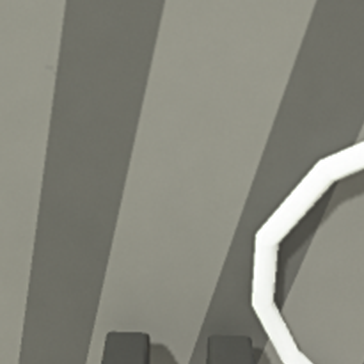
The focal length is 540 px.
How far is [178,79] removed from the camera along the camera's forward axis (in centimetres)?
8.7

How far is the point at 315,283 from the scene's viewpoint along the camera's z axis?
10.8 centimetres

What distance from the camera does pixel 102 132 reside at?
91mm

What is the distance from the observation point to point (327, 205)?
0.10 m

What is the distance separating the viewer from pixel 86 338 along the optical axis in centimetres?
11.5
